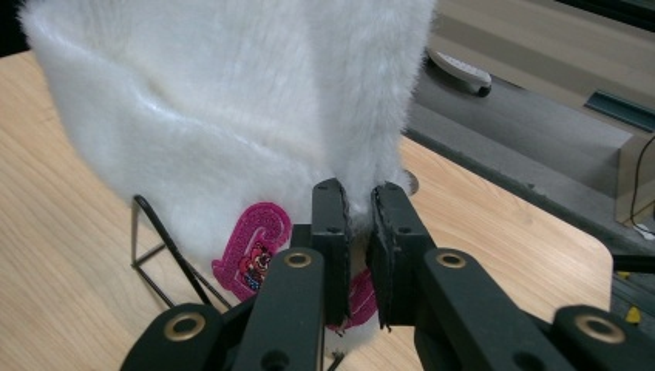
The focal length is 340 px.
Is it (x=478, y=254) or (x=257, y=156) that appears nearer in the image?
(x=257, y=156)

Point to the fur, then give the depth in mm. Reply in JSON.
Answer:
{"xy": [232, 116], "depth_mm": 131}

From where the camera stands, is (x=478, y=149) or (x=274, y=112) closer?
(x=274, y=112)

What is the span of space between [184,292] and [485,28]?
1299 millimetres

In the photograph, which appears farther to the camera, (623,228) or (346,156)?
(623,228)

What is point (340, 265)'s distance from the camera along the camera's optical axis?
80 mm

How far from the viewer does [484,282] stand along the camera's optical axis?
64mm

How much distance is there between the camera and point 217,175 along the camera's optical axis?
0.428ft

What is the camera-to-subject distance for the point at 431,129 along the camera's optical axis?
1.49 meters

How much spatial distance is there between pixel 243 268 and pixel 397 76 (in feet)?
0.28

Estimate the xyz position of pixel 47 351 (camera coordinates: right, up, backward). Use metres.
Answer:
(-0.209, -0.123, -0.249)

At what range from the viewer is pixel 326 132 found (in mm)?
111

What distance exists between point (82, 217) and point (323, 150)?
32.1 centimetres

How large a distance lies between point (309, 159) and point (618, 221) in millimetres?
1583

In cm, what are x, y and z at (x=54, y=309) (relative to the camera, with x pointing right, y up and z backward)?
(-21.9, -10.0, -26.8)

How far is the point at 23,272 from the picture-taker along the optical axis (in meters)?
0.28

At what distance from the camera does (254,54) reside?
4.76 inches

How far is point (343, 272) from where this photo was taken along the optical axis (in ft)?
0.27
